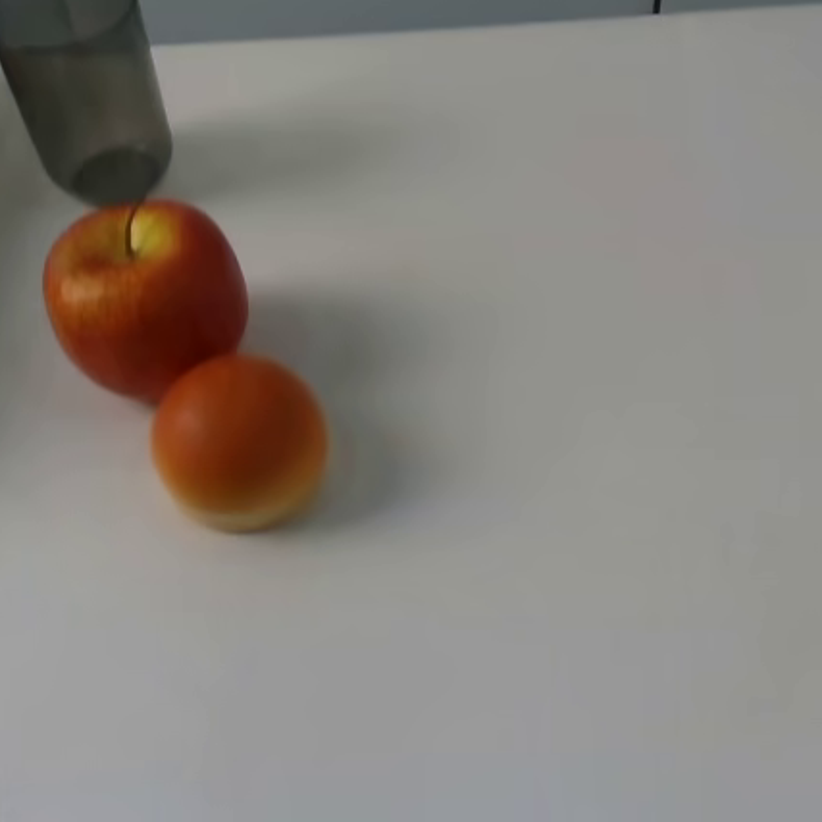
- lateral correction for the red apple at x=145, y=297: left
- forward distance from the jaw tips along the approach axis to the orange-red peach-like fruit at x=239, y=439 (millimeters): 269
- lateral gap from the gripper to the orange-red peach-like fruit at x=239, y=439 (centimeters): 6 to the left
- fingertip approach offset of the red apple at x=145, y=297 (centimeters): 31
